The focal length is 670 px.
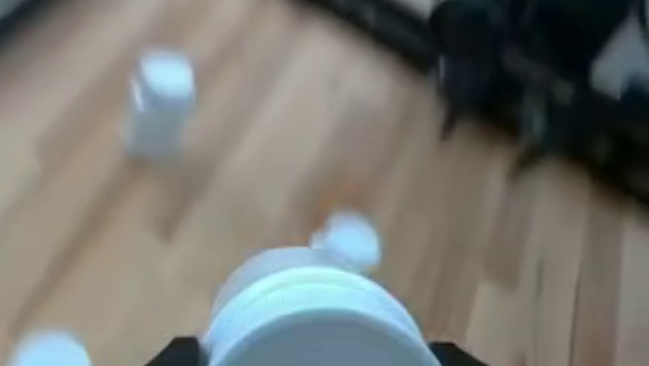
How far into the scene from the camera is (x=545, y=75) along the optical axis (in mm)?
510

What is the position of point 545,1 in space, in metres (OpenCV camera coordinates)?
(0.149, -0.122, 0.486)

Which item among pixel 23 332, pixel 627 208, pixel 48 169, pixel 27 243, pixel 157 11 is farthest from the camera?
pixel 627 208

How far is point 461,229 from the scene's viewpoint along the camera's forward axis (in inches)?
22.77

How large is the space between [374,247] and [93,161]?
20.7 cm

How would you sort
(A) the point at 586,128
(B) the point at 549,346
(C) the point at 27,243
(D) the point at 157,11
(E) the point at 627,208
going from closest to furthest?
(C) the point at 27,243, (A) the point at 586,128, (B) the point at 549,346, (D) the point at 157,11, (E) the point at 627,208

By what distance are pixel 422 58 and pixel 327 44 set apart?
101 millimetres

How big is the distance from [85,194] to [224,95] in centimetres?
16.2

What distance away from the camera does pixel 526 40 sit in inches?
20.08

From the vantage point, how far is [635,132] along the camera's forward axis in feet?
1.599

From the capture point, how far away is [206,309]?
0.428m

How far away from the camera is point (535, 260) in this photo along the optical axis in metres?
0.594

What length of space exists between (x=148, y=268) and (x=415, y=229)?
229 mm

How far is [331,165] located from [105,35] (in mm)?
213

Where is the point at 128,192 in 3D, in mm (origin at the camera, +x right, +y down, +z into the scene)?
(-138, 6, 461)

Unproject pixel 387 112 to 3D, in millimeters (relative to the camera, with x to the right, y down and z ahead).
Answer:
(56, -64, 636)

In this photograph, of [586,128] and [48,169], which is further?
[586,128]

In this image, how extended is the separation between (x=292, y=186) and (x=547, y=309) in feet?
0.775

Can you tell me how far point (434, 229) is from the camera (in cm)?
56.5

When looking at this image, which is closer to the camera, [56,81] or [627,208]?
[56,81]

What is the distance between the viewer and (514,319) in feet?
1.770

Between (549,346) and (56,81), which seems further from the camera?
(549,346)

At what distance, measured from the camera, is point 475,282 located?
0.546 metres
